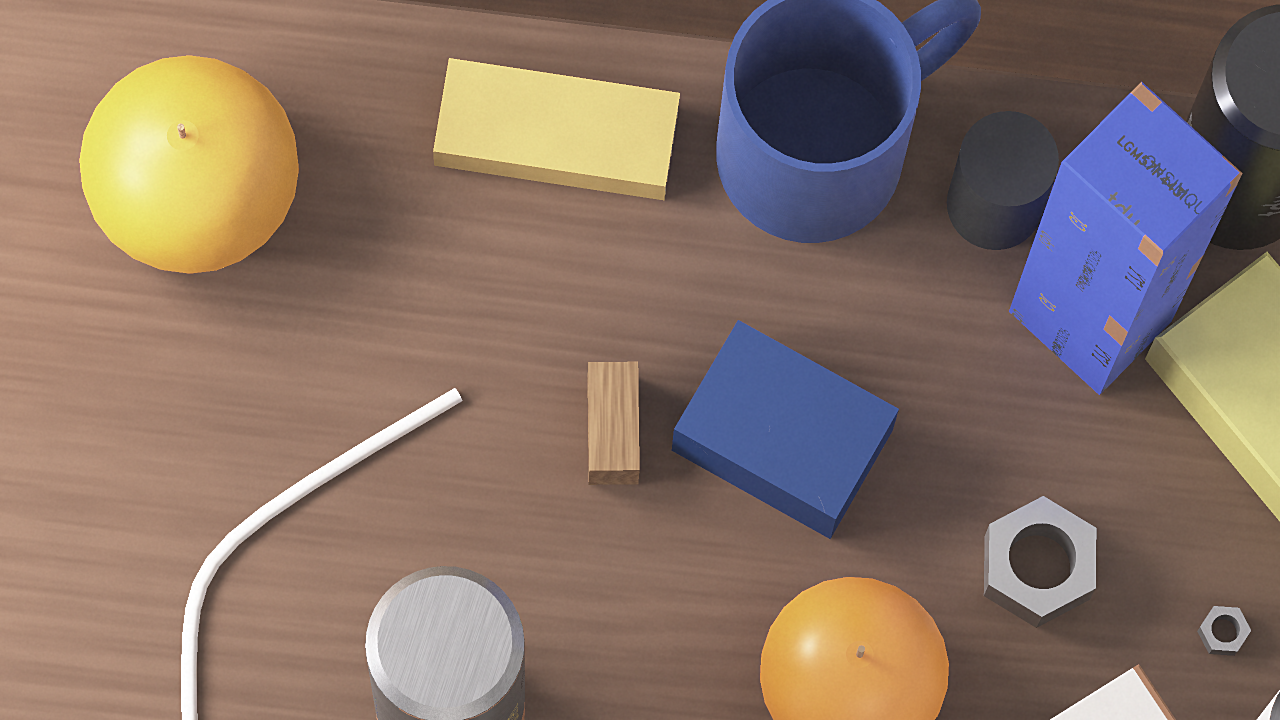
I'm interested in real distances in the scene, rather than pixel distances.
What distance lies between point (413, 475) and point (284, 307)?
7.9 centimetres

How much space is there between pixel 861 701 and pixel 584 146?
23.8 cm

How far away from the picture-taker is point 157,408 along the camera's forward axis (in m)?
1.82

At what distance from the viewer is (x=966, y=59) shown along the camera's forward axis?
282.8cm

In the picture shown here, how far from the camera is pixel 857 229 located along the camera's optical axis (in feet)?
6.05

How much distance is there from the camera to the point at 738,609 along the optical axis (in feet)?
5.94

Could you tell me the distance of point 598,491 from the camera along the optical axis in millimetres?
1821

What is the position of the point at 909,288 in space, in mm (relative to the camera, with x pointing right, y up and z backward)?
(99, 26, -1842)

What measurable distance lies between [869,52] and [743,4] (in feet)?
3.35

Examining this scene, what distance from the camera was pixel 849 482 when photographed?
5.871 ft

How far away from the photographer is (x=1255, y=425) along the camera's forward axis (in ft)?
5.89

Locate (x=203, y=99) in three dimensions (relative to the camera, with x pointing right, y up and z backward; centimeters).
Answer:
(-15.5, 9.3, -178.1)

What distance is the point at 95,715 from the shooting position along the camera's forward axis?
179.6cm

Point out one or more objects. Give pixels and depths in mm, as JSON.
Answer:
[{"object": "mug", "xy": [826, 109], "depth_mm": 1855}, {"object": "can", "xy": [446, 649], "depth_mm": 1669}]

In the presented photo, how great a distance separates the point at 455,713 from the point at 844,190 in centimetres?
25.2

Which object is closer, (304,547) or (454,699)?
(454,699)

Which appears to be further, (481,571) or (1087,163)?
(481,571)

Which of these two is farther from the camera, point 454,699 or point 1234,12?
point 1234,12
